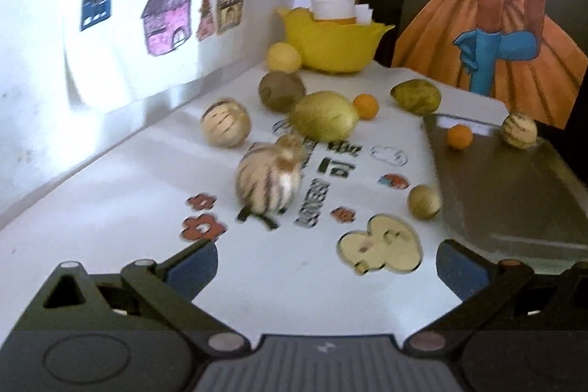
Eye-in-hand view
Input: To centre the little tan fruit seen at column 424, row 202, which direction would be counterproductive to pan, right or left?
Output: Left.
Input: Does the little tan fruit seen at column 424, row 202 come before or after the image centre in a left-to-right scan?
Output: After.
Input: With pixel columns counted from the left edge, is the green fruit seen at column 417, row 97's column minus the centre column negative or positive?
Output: Positive.
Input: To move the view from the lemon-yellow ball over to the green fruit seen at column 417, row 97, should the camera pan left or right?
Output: Right.
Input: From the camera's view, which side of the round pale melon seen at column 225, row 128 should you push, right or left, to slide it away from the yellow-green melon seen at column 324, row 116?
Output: Right.
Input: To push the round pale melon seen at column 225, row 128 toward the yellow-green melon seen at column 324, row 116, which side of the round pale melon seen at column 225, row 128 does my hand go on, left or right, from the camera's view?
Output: Left.
